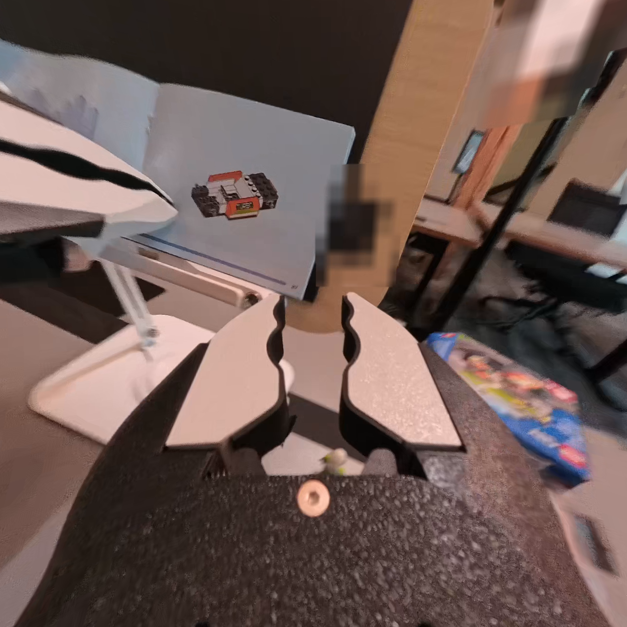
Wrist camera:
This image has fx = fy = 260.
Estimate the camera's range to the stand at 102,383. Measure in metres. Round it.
The camera is 0.28 metres from the stand at 102,383.
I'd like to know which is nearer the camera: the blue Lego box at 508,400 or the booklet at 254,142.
The booklet, I think.
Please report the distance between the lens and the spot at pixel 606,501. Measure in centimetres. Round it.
29 centimetres.
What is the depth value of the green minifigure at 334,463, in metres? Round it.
Estimated at 0.23 metres.
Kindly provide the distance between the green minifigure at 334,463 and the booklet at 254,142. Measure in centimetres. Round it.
About 25 centimetres apart.
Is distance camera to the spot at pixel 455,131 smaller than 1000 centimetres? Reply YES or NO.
YES
